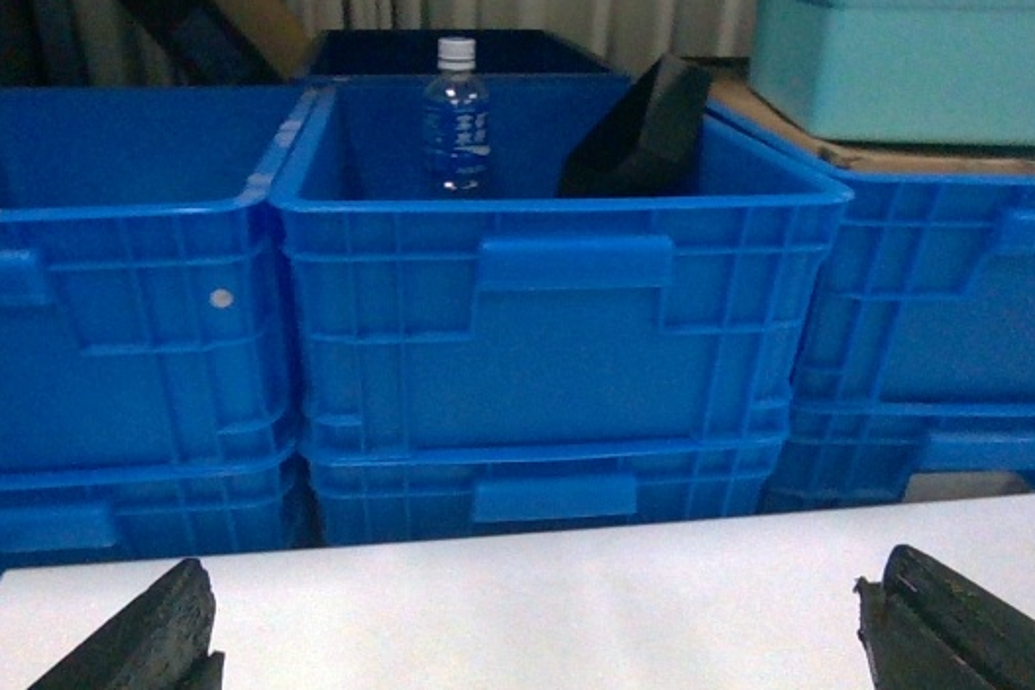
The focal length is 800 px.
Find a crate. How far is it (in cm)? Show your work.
Location: (523, 317)
Opposite edges: (294, 272), (824, 252)
Apparent span = sqrt((824 - 294)^2 + (272 - 252)^2) = 530 px
Real span: about 29.2 cm
Distance = focal length * real span / apparent span = 800 * 29.2 / 530 = 44.1 cm
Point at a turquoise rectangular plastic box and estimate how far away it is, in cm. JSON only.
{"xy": [912, 75], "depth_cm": 52.1}
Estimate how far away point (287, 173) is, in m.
0.452
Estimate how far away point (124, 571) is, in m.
0.466
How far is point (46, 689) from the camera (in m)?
0.079
